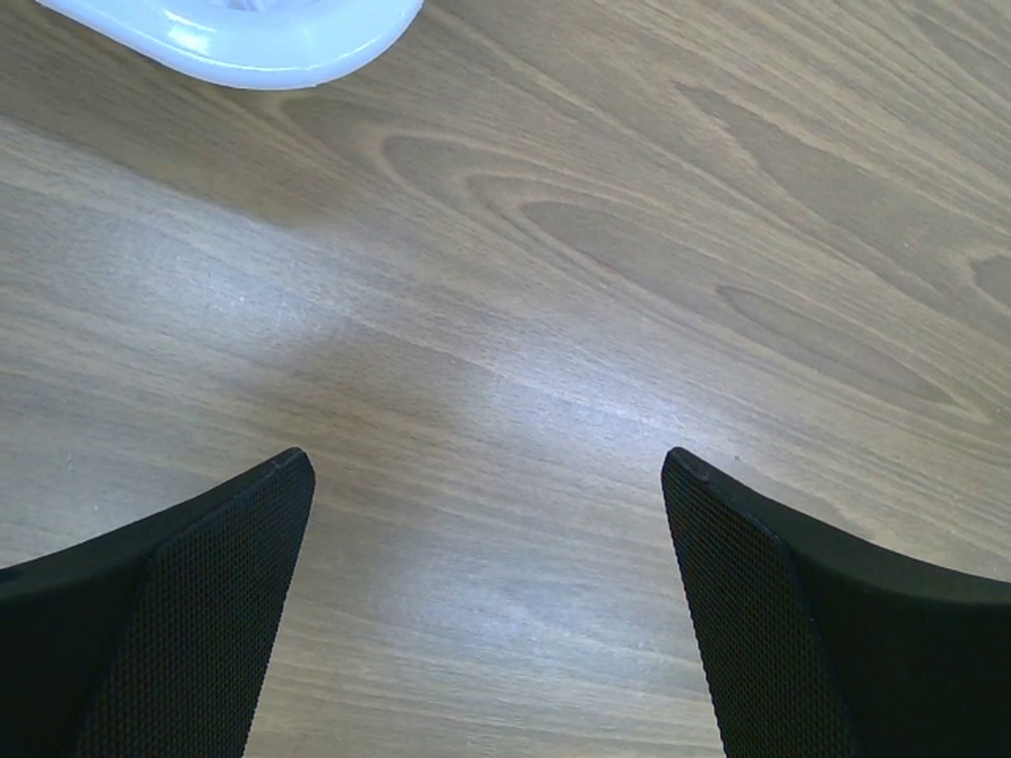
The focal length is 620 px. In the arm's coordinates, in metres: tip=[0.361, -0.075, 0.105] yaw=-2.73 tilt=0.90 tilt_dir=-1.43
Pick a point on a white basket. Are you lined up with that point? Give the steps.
White basket: pixel (233, 43)
Where the gripper would land if lowered straight down: (417, 432)
Offset right in the image ≈ -0.053 m
Offset up in the image ≈ 0.083 m
Image right, in the arm's axes = (cos(yaw), sin(yaw)) = (cos(-2.73), sin(-2.73)) = (-0.916, -0.400)
Image up, in the arm's axes = (-sin(yaw), cos(yaw)) = (0.400, -0.916)
Move = offset right × image right + offset up × image up = -0.053 × (-0.916, -0.400) + 0.083 × (0.400, -0.916) = (0.082, -0.055) m
Target = tip + move = (0.361, -0.075) + (0.082, -0.055) = (0.443, -0.130) m
Distance to move = √(0.082² + (-0.055)²) = 0.099 m
Lined up (within 0.02 m)? 0.099 ≥ 0.02, so no
